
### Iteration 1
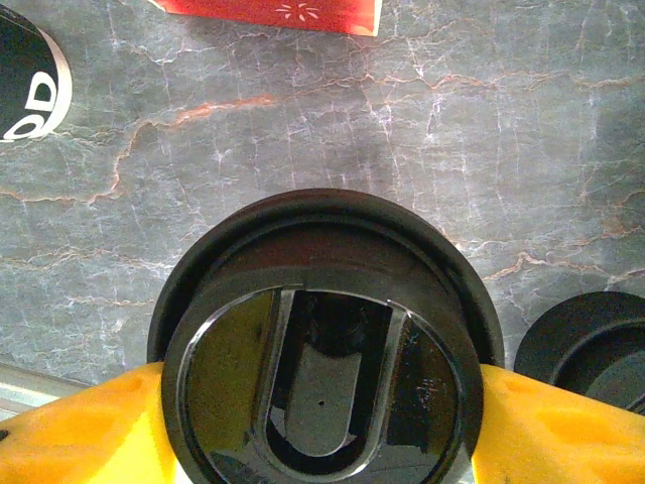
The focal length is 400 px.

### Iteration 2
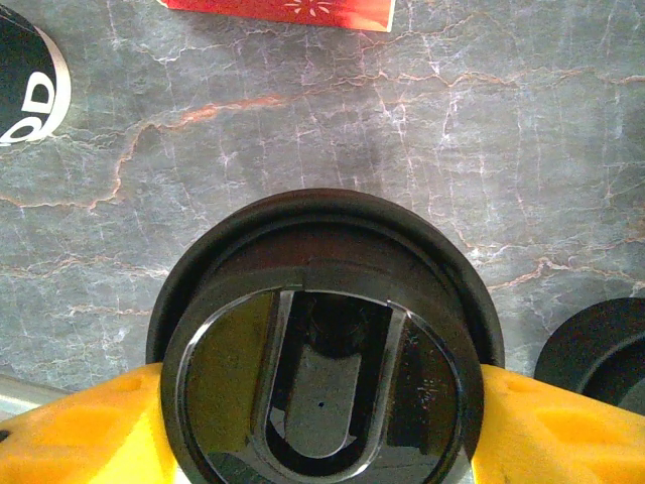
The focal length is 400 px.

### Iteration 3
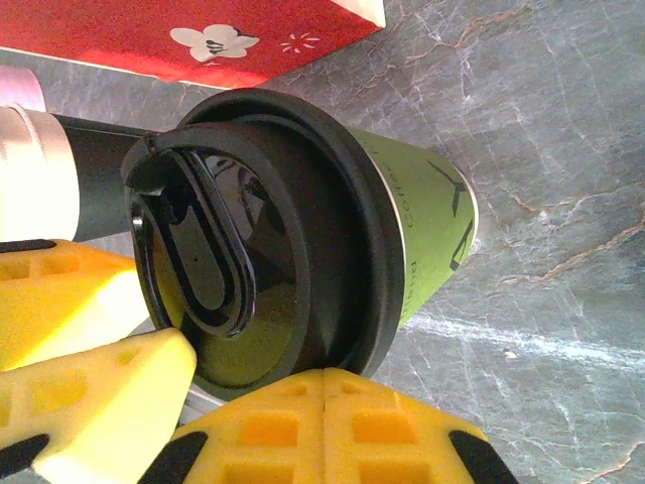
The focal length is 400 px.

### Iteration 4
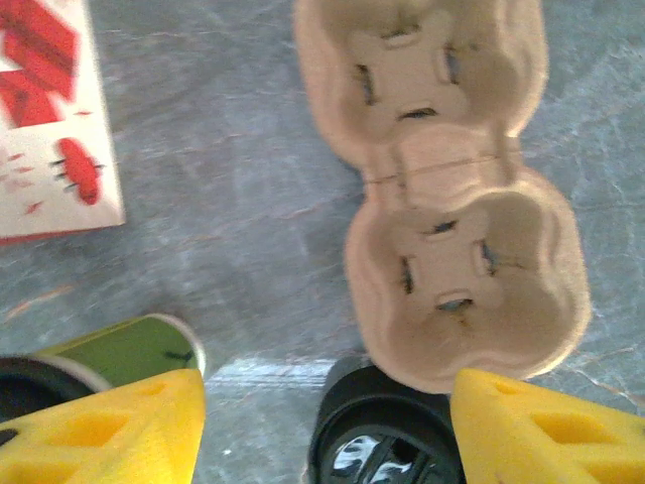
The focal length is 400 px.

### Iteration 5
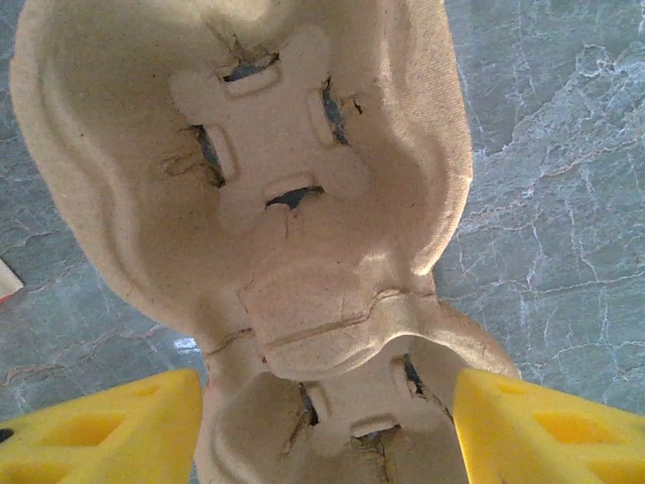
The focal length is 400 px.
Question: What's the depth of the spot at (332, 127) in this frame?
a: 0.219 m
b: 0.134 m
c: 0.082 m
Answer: b

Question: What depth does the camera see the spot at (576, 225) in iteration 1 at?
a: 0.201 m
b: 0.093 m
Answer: a

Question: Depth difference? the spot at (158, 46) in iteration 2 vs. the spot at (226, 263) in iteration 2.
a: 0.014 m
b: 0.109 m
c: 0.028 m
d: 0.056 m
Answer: b

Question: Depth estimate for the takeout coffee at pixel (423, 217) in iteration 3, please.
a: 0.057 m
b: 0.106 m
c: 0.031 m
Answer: b

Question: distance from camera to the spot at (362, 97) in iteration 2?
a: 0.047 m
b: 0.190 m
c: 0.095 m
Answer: b

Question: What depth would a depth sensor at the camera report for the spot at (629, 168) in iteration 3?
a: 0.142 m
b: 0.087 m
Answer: a

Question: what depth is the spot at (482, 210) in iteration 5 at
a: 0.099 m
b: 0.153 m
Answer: b

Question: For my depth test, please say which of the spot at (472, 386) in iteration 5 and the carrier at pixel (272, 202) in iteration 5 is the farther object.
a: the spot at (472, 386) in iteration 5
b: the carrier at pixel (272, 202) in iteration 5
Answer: b

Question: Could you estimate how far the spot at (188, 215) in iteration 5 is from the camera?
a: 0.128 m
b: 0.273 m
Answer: a

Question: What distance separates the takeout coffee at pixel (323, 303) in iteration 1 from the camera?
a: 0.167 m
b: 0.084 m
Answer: b

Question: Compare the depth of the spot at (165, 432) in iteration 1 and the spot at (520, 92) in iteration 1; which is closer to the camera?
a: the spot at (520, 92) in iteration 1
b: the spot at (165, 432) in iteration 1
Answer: b

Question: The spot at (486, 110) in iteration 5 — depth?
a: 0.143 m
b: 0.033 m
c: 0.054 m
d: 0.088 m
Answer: a

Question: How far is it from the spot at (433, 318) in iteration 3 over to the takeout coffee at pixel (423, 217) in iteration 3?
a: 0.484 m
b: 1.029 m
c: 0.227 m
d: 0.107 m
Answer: d

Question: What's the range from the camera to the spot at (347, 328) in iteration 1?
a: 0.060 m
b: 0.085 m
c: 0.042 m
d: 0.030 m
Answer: b

